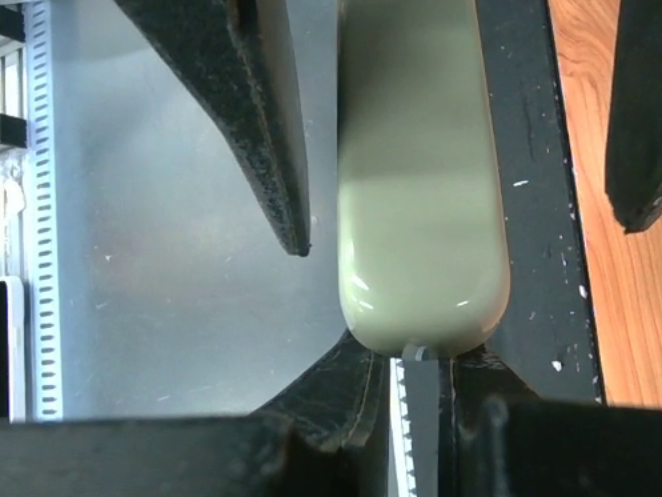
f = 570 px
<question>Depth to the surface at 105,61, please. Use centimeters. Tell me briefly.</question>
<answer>In camera coordinates, the surface at 105,61 has a depth of 54.8 cm.</answer>
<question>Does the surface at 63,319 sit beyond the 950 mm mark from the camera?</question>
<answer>no</answer>
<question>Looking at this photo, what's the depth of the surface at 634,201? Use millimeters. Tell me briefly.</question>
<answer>The distance between the lens and the surface at 634,201 is 107 mm.</answer>
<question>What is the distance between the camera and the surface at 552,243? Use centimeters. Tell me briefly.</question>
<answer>The surface at 552,243 appears at a camera distance of 31.0 cm.</answer>
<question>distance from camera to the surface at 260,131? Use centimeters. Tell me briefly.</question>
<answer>Along the camera's viewing axis, the surface at 260,131 is 8.3 cm out.</answer>
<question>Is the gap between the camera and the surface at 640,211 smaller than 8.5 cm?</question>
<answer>no</answer>
